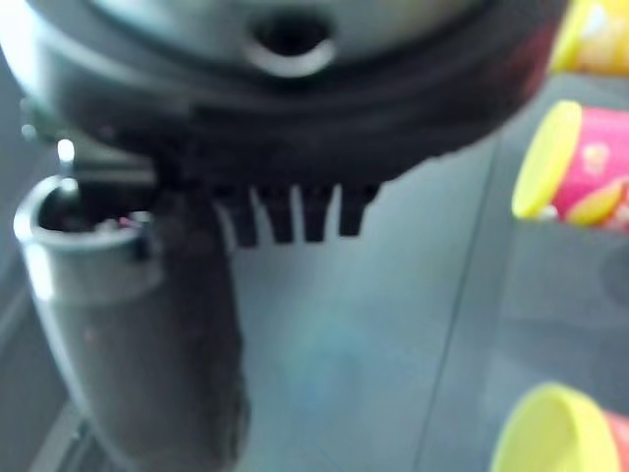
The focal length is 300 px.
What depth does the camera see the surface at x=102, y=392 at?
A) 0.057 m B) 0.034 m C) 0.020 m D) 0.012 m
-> A
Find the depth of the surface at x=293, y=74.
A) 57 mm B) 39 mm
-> B
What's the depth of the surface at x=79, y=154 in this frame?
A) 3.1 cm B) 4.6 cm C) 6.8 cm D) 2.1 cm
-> B
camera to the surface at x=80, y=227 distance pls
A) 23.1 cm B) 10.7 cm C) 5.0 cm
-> C
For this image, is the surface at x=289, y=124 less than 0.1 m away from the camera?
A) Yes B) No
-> A
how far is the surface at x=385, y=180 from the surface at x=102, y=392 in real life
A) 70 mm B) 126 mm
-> A
